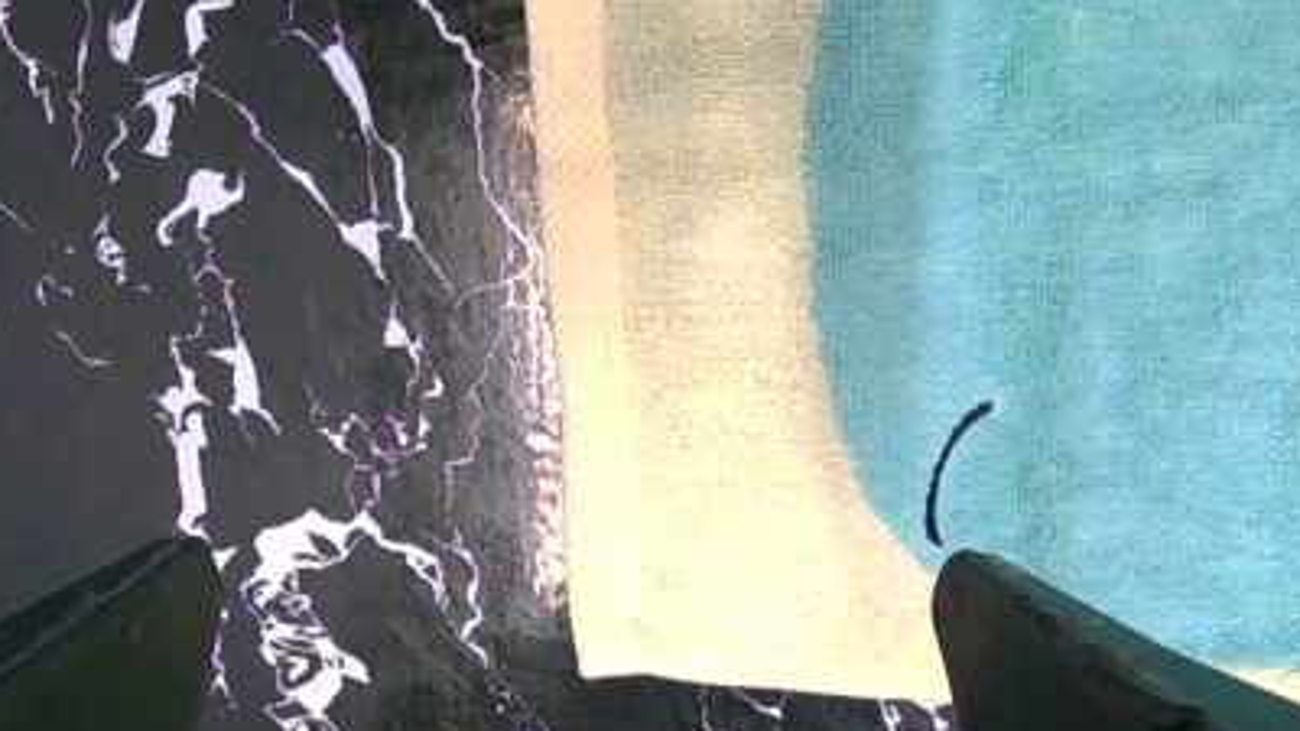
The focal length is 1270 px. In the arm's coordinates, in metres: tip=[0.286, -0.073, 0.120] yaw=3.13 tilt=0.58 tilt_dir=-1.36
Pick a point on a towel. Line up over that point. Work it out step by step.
Towel: pixel (1083, 82)
Spot straight below the gripper: (663, 357)
Gap right in the picture ≈ 0.074 m
Gap up in the picture ≈ 0.056 m
Picture right, in the arm's axes = (cos(yaw), sin(yaw)) = (cos(3.13), sin(3.13)) = (-1.000, 0.012)
Picture up, in the arm's axes = (-sin(yaw), cos(yaw)) = (-0.012, -1.000)
Move = gap right × picture right + gap up × picture up = 0.074 × (-1.000, 0.012) + 0.056 × (-0.012, -1.000) = (-0.075, -0.055) m
Target = tip + move = (0.286, -0.073) + (-0.075, -0.055) = (0.211, -0.128) m
Distance to move = √((-0.075)² + (-0.055)²) = 0.093 m
Already lined up (within 0.02 m)? 0.093 ≥ 0.02, so no
